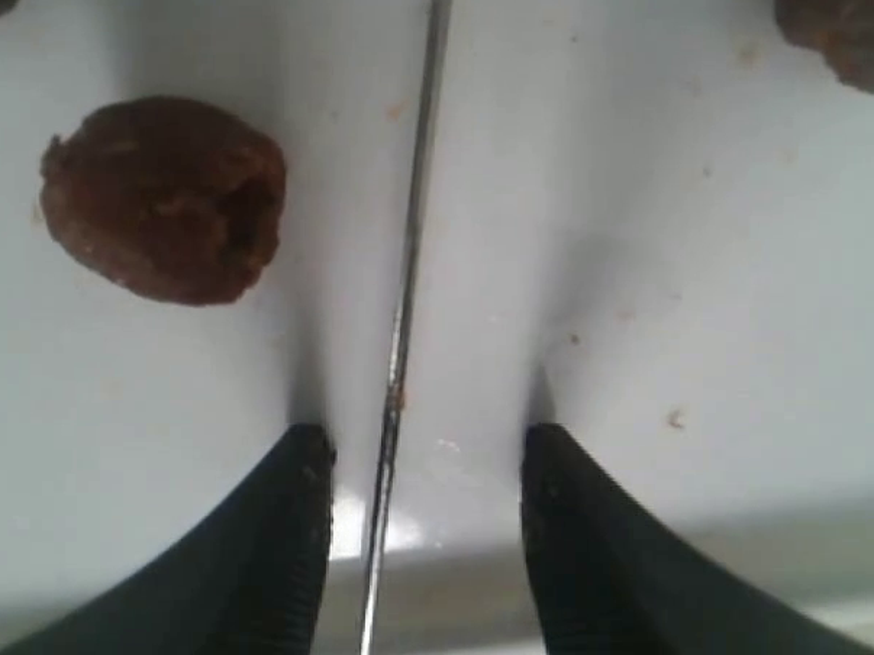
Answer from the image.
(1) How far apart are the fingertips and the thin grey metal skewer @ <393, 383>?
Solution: 1.9 centimetres
